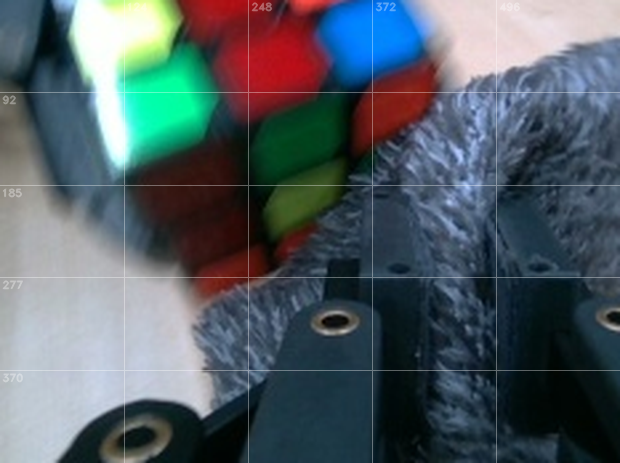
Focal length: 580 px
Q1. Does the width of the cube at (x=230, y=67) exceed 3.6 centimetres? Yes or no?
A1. No

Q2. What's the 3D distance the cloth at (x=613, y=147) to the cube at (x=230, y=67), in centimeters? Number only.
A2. 6.6

